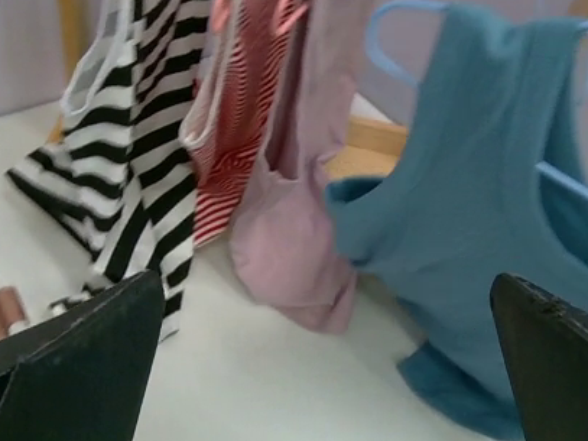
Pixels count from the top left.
Less than 30 centimeters between the lens and pixel x=184, y=354? Return a boolean.
false
If you measured from the camera, would pixel x=104, y=437 or pixel x=491, y=373 be closer?
pixel x=104, y=437
How far from the camera would you say pixel x=429, y=440 is?
58.5 centimeters
What's the depth of pixel x=408, y=246 in this frame?
43.3 centimeters
Estimate the distance between the camera and pixel x=543, y=188.
30.6 centimeters
